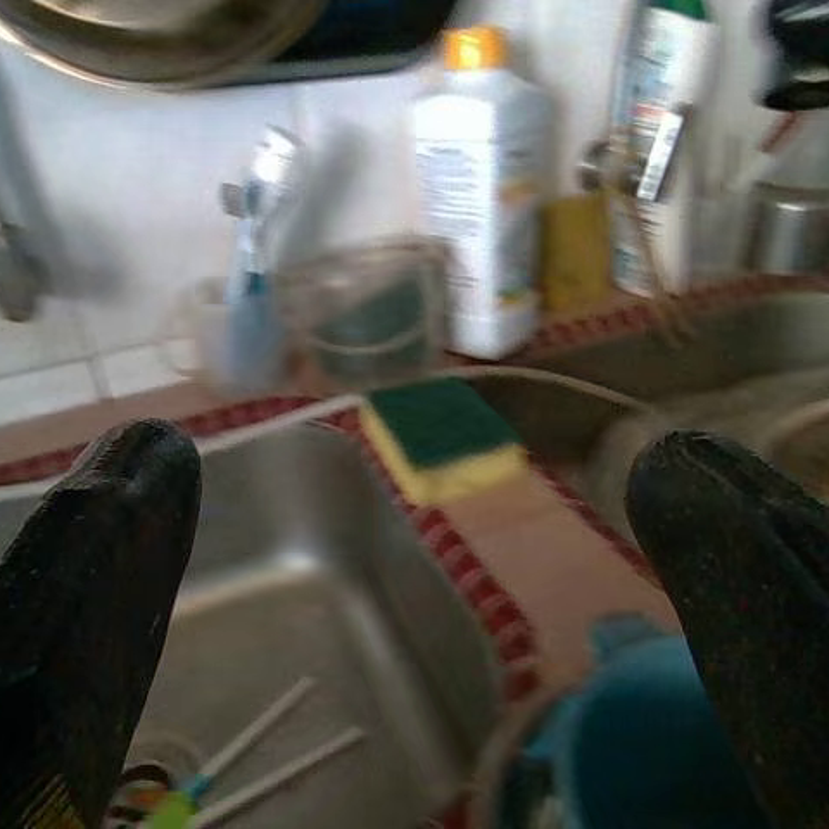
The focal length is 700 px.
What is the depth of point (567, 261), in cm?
59.8
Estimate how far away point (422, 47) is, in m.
0.482
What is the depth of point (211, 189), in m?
0.503
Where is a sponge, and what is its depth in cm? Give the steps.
Pixel: (442, 444)
Endpoints: (384, 463), (492, 409)
Span in pixels = √((492 - 384)² + (463 - 409)²) = 121 px
True span ≈ 7.3 cm
Depth = focal length · true span / span in pixels = 700 · 7.3 / 121 = 42.2 cm
